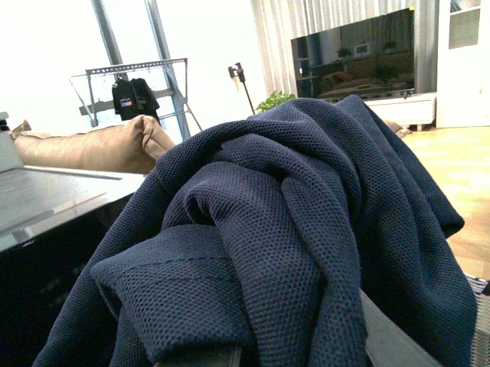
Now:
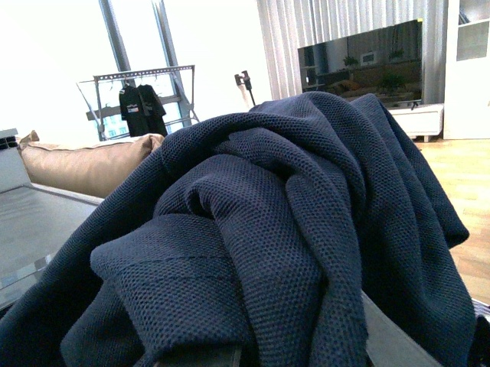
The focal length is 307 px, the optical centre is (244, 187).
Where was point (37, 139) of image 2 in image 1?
[29, 129]
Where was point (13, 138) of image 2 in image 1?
[4, 121]
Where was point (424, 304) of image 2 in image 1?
moved
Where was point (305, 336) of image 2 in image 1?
on the gripper
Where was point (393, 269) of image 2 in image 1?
moved
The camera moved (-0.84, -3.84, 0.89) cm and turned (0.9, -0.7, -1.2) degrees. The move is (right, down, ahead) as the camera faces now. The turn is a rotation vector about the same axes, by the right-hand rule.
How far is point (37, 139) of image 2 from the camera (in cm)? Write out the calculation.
Match in image 1: (29, 129)
Lens distortion: small
Corrected for the turn = (29, 129) rotated by (-0.9, 0.7, 1.2) degrees = (36, 130)
Parallax in y = 130 - 139 = -9 px, too small to triangulate
Depth by eye: about 115.6 cm
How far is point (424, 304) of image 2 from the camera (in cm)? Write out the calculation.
Match in image 1: it moved, so can't triangulate
Depth by eye: about 8.6 cm
